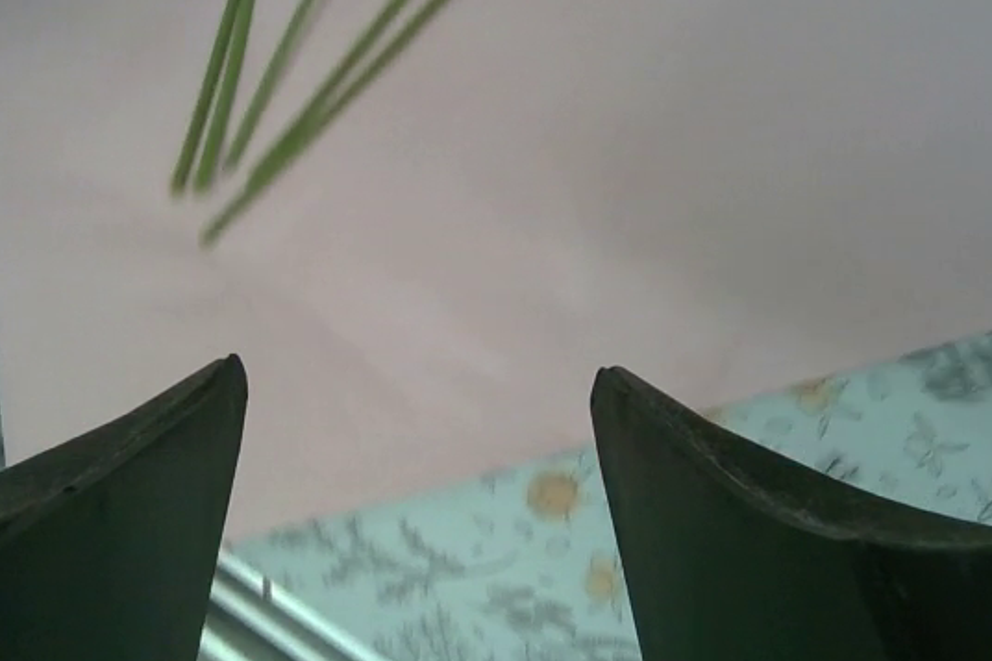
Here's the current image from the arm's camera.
The side-to-side move that centers the gripper on the green stem located at (287,39) is 6.5 centimeters to the left.
The forward distance from the fingertips along the gripper's axis to the green stem located at (287,39) is 22.8 centimeters.
